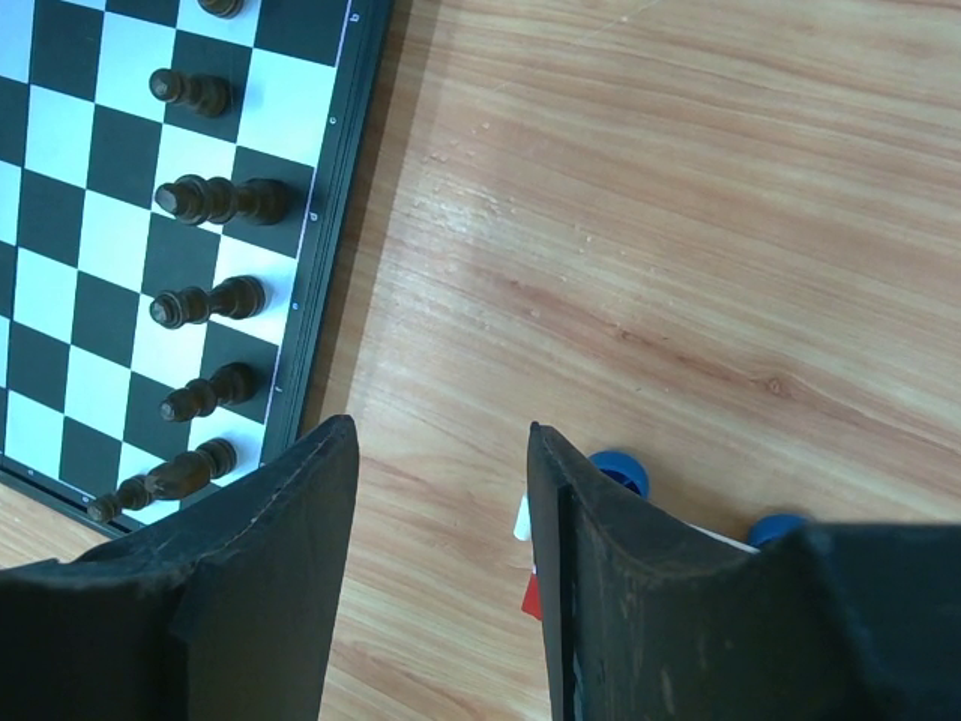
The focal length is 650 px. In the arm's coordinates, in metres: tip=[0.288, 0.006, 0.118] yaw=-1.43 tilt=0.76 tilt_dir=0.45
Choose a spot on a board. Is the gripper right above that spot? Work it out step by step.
Board: pixel (9, 138)
Spot straight below the gripper: (528, 361)
Gap right in the picture ~ -0.229 m
Gap up in the picture ~ 0.093 m
Picture right, in the arm's axes = (cos(yaw), sin(yaw)) = (cos(-1.43), sin(-1.43)) = (0.140, -0.990)
Picture up, in the arm's axes = (-sin(yaw), cos(yaw)) = (0.990, 0.140)
Move = gap right * picture right + gap up * picture up = -0.229 * (0.140, -0.990) + 0.093 * (0.990, 0.140) = (0.060, 0.240) m
Goal = tip + move = (0.288, 0.006) + (0.060, 0.240) = (0.348, 0.246) m
Length of the move = sqrt(0.060**2 + 0.240**2) = 0.247 m
Lined up (within 0.02 m)? 0.247 >= 0.02, so no
